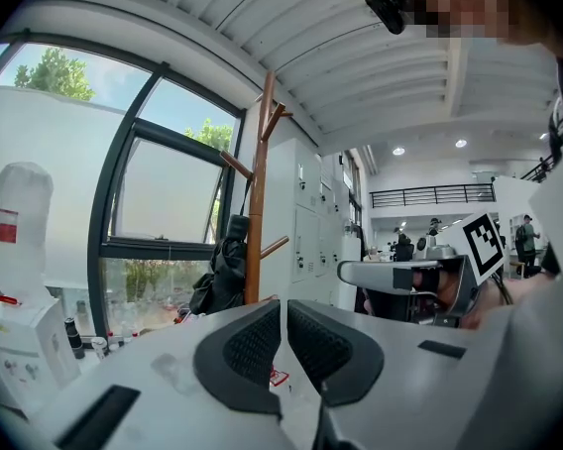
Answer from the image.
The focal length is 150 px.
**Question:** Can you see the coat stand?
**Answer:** Yes.

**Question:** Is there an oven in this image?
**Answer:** No.

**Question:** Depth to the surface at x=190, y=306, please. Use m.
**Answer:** About 0.260 m.

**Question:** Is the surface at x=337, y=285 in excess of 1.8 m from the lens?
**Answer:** No.

